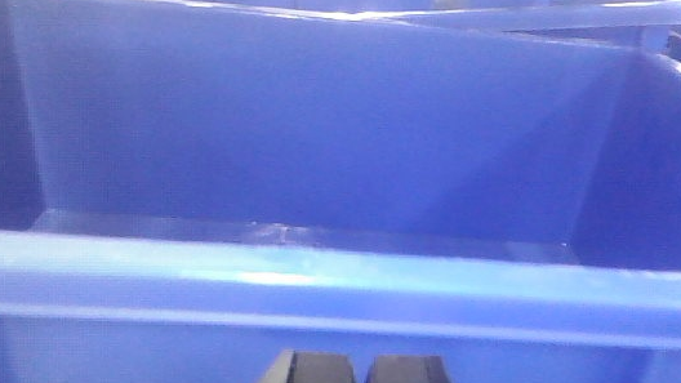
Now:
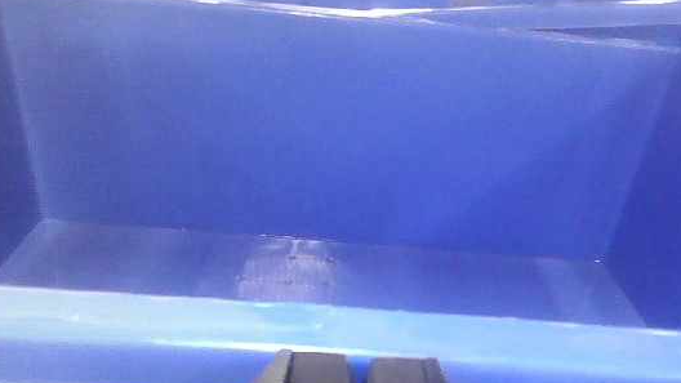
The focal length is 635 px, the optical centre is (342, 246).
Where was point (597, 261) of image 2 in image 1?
[564, 244]
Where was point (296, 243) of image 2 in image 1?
[284, 230]
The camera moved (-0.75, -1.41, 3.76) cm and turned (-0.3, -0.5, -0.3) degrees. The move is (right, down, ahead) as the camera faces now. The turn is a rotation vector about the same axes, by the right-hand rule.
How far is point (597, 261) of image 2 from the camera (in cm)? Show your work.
Match in image 1: (564, 244)
Lens distortion: small
Corrected for the turn = (564, 244) rotated by (0.3, 0.5, 0.3) degrees = (570, 242)
Parallax in x = 570 − 597 = -27 px
Pixels from centre = 570 − 342 = 228 px
Depth = (focal length × move right − pixels from centre × move ahead) ÷ parallax = (635 × (-0.75) − 228 × 3.76) ÷ (-27) = (-476.25 − 857.28) ÷ (-27) = -1333.53 ÷ (-27) = 49.4 cm
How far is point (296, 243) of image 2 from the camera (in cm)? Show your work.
Match in image 1: (284, 230)
Lens distortion: small
Corrected for the turn = (284, 230) rotated by (0.3, 0.5, 0.3) degrees = (290, 226)
Parallax in y = 226 − 243 = -17 px
Pixels from centre = 226 − 246 = -20 px
Depth = (focal length × move down − pixels from centre × move ahead) ÷ parallax = (635 × (-1.41) − (-20) × 3.76) ÷ (-17) = (-895.35 − (-75.2)) ÷ (-17) = -820.15 ÷ (-17) = 48.2 cm
